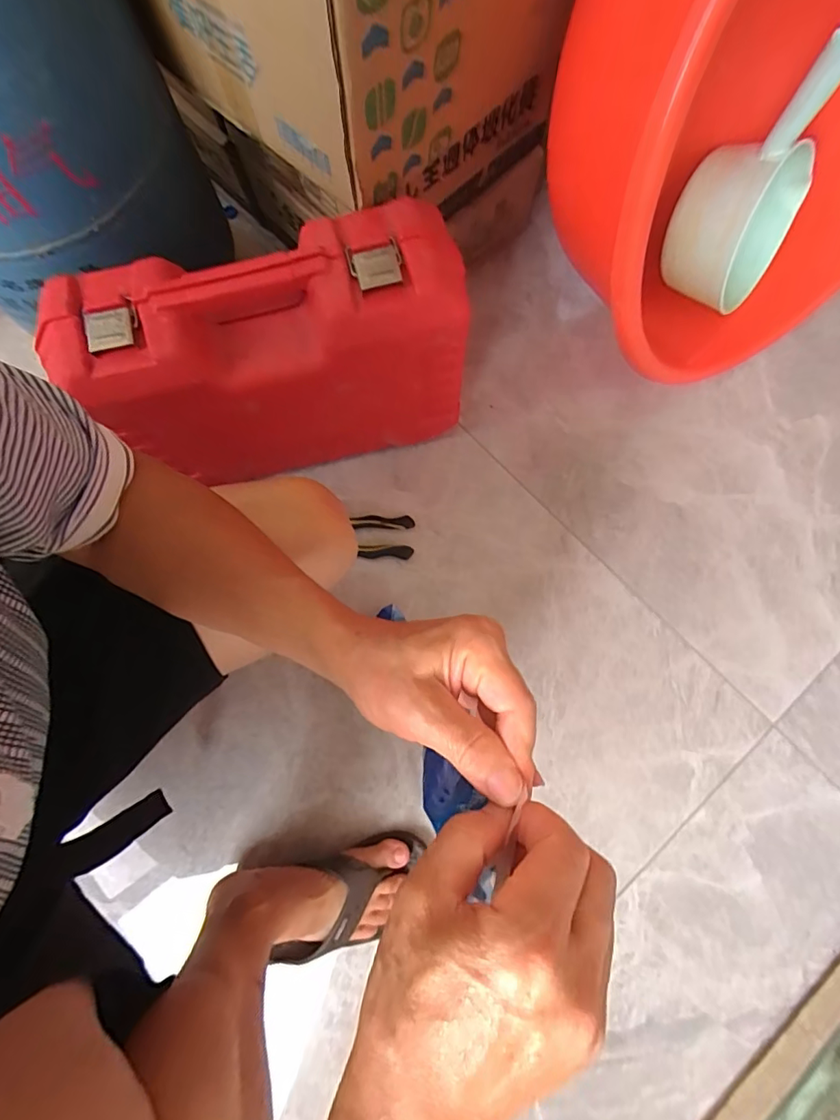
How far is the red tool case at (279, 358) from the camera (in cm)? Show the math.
Opposite edges: (44, 372), (466, 277)
Real size: about 49.5 cm
Size in pixels = sqrt((466 - 44)^2 + (372 - 277)^2) = 433 px
Focal length: about 500 px
Distance = focal length * real size / size in pixels = 500 * 49.5 / 433 = 57.2 cm
